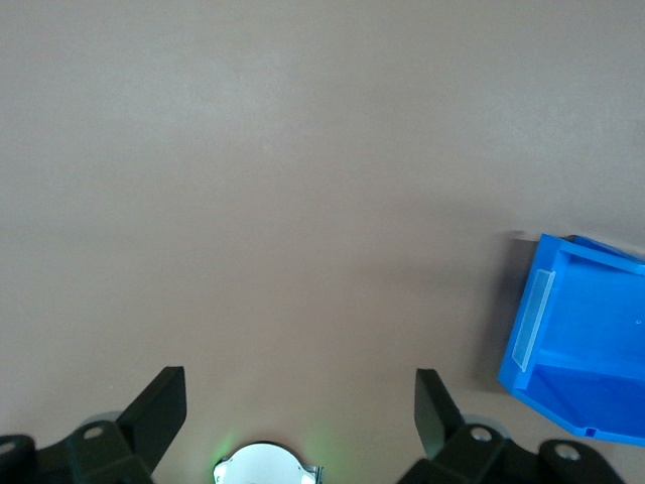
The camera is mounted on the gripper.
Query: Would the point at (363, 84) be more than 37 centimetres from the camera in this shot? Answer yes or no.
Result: yes
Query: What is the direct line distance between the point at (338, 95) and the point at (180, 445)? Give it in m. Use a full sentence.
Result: The distance from the point at (338, 95) to the point at (180, 445) is 0.670 metres.
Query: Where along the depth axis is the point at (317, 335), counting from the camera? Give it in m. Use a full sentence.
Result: From where the picture was taken, the point at (317, 335) is about 0.646 metres away.
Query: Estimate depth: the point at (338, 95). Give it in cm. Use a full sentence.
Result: The estimated depth of the point at (338, 95) from the camera is 55.4 centimetres.
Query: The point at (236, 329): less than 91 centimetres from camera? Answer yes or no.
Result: yes
